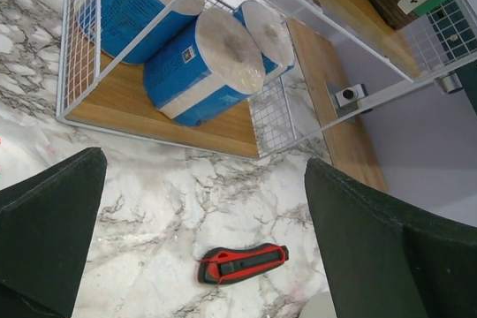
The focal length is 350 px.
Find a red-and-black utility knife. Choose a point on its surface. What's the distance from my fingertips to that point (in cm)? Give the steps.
Where the fingertips would meet: at (201, 167), depth ≈ 14.9 cm
Red-and-black utility knife: at (224, 265), depth ≈ 38.8 cm
Forward = object depth - fingertip depth = 38.8 - 14.9 = 23.9 cm
Right of the fingertips ≈ 1.6 cm
Down from the fingertips ≈ 14.1 cm
Distance = √(forward² + right² + down²) = √(23.9² + 1.6² + 14.1²) = 27.8 cm
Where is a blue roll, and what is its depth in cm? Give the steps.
Position in the image: (271, 35)
Edge pixels: (250, 0), (284, 72)
Span in the image = √((284 - 250)² + (72 - 0)²) = 80 px
Physical span ≈ 11.5 cm
Depth = focal length · physical span / span in the image = 350 · 11.5 / 80 = 50.3 cm
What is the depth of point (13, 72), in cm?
32.7
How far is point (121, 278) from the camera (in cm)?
32.0
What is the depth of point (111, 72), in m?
0.393
